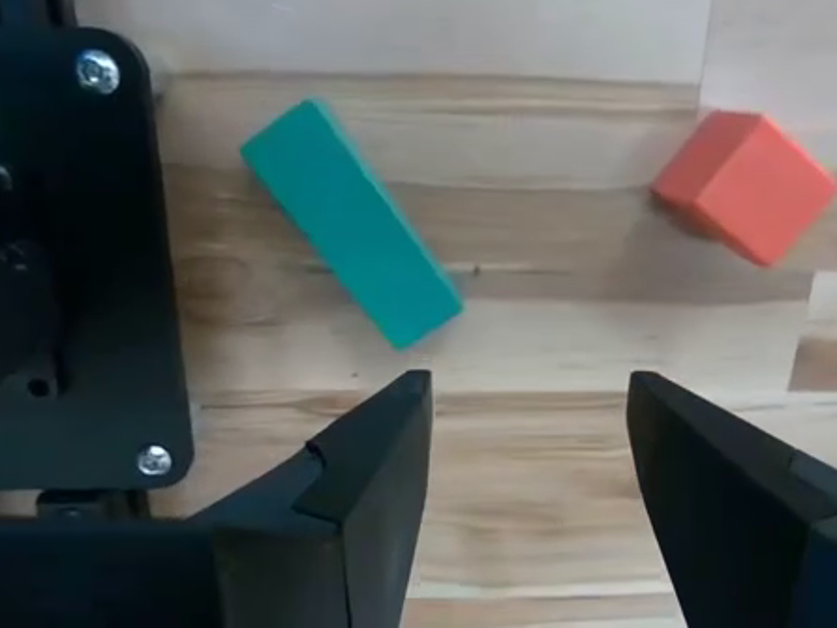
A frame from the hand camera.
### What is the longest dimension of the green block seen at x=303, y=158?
72 millimetres.

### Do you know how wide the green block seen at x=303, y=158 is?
26 millimetres.

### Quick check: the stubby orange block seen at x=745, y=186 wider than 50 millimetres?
No.

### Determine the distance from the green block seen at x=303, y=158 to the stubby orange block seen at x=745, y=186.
115 millimetres.

